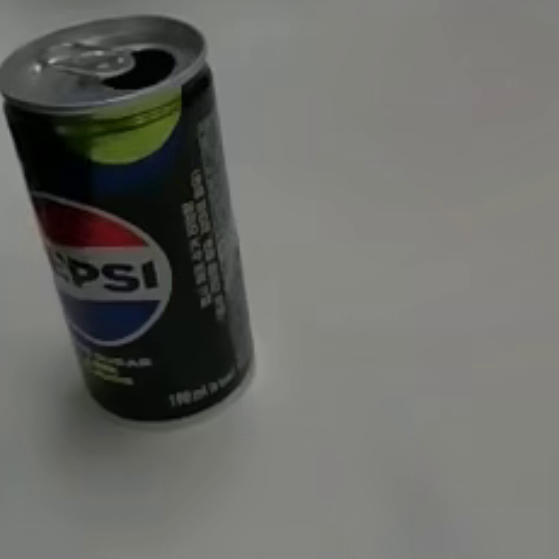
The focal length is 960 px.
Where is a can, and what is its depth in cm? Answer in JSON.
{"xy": [122, 163], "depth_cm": 22.1}
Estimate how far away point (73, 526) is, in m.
0.24
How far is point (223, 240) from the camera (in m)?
0.25
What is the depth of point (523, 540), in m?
0.23
